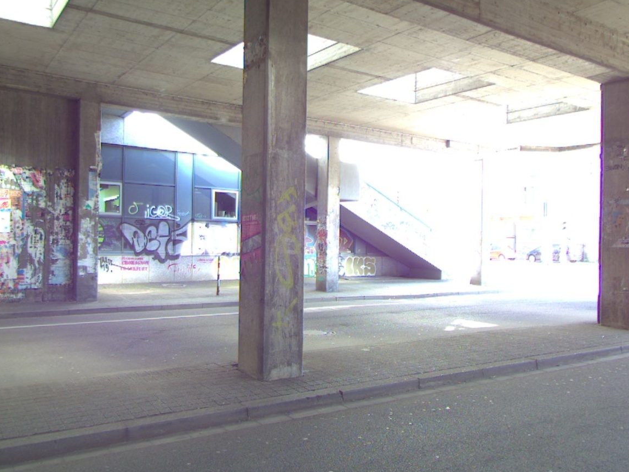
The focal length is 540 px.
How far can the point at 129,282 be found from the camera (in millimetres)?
15625

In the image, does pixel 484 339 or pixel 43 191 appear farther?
pixel 43 191

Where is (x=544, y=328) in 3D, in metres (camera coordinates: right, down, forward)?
(3.55, 1.39, 8.80)

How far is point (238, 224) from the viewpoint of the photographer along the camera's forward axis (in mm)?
5511

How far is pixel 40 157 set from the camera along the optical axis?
11.4 m

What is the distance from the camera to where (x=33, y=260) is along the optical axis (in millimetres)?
11376

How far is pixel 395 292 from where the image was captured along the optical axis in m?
16.3

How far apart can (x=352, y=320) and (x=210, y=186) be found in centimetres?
934

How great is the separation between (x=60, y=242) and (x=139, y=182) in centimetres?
491

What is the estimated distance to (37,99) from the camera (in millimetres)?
11403

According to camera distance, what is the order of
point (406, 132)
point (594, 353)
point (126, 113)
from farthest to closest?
point (406, 132)
point (126, 113)
point (594, 353)

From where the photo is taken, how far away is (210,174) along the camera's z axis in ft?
58.1

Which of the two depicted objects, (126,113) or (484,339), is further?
(126,113)

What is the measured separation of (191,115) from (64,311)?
5.84 m

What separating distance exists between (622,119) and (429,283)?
9576 mm

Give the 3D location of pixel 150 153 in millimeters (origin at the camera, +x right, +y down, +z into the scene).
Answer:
(-5161, -2498, 16500)

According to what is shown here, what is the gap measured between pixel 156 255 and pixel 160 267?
0.40 m

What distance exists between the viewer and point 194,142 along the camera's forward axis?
17.3 m

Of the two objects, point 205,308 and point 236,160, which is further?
point 205,308

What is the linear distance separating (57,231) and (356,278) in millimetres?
10491

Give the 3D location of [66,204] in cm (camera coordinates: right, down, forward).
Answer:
(-565, -70, 1179)

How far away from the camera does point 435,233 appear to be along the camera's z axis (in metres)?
24.3

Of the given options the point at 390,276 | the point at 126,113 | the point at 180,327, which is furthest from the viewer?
the point at 390,276
